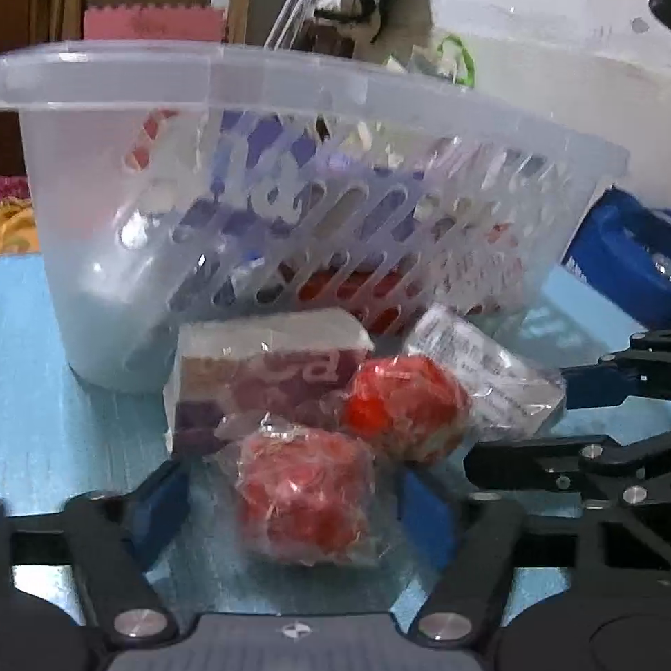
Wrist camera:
Moving the purple-and-white box near (264, 375) over to the blue bag near (644, 258) requires a horizontal shift in the frame to the right.
Left/right direction to push the blue bag near (644, 258) to the basket near (98, 223): left.
Left/right direction to push the blue bag near (644, 258) to the red wrapped packet near (305, 499): left.
Considering only the image's vertical axis, the way the basket near (98, 223) lies from the purple-and-white box near (264, 375) is up.
Pushing the basket near (98, 223) to the blue bag near (644, 258) moves it, in depth from the camera, farther
the depth move for the blue bag near (644, 258) to reach the purple-and-white box near (264, 375), relative to the camera, is closer
The depth of the blue bag near (644, 258) relative to the red wrapped packet near (305, 499), from the camera's perspective: farther.
For the blue bag near (644, 258) versus the purple-and-white box near (264, 375) in the camera frame, the vertical direction is up.
